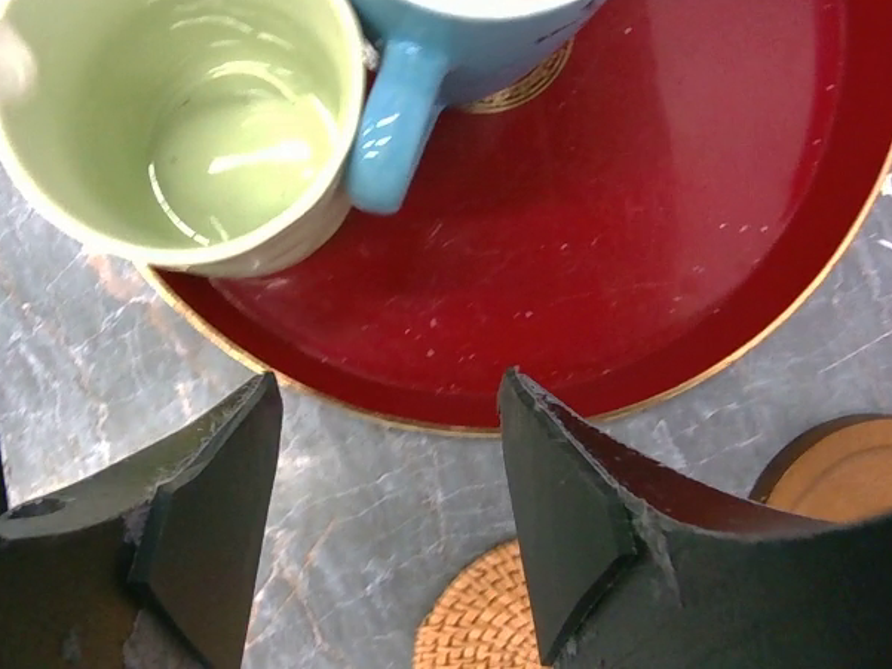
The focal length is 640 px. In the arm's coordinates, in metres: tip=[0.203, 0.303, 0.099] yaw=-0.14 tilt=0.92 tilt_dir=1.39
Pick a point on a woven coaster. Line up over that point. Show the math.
Woven coaster: pixel (475, 632)
Spot straight below the gripper: (376, 367)
Offset right in the image ≈ 0.037 m
Offset up in the image ≈ -0.099 m
Image right, in the arm's axes = (cos(yaw), sin(yaw)) = (cos(-0.14), sin(-0.14)) = (0.990, -0.140)
Image up, in the arm's axes = (-sin(yaw), cos(yaw)) = (0.140, 0.990)
Move = offset right * image right + offset up * image up = 0.037 * (0.990, -0.140) + (-0.099) * (0.140, 0.990) = (0.023, -0.103) m
Target = tip + move = (0.203, 0.303) + (0.023, -0.103) = (0.226, 0.200) m
Length of the move = sqrt(0.023^2 + (-0.103)^2) = 0.106 m
Lined up before moving (within 0.02 m)? 0.106 >= 0.02, so no
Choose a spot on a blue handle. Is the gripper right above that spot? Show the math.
Blue handle: pixel (401, 109)
Spot straight below the gripper: (376, 367)
Offset right in the image ≈ 0.002 m
Offset up in the image ≈ 0.065 m
Image right, in the arm's axes = (cos(yaw), sin(yaw)) = (cos(-0.14), sin(-0.14)) = (0.990, -0.140)
Image up, in the arm's axes = (-sin(yaw), cos(yaw)) = (0.140, 0.990)
Move = offset right * image right + offset up * image up = 0.002 * (0.990, -0.140) + 0.065 * (0.140, 0.990) = (0.011, 0.064) m
Target = tip + move = (0.203, 0.303) + (0.011, 0.064) = (0.214, 0.367) m
Length of the move = sqrt(0.011^2 + 0.064^2) = 0.065 m
Lined up (within 0.02 m)? 0.065 >= 0.02, so no
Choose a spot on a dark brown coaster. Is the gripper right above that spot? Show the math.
Dark brown coaster: pixel (873, 462)
Spot straight below the gripper: (376, 367)
Offset right in the image ≈ 0.187 m
Offset up in the image ≈ -0.035 m
Image right, in the arm's axes = (cos(yaw), sin(yaw)) = (cos(-0.14), sin(-0.14)) = (0.990, -0.140)
Image up, in the arm's axes = (-sin(yaw), cos(yaw)) = (0.140, 0.990)
Move = offset right * image right + offset up * image up = 0.187 * (0.990, -0.140) + (-0.035) * (0.140, 0.990) = (0.180, -0.061) m
Target = tip + move = (0.203, 0.303) + (0.180, -0.061) = (0.383, 0.242) m
Length of the move = sqrt(0.180^2 + (-0.061)^2) = 0.190 m
Lined up (within 0.02 m)? 0.190 >= 0.02, so no
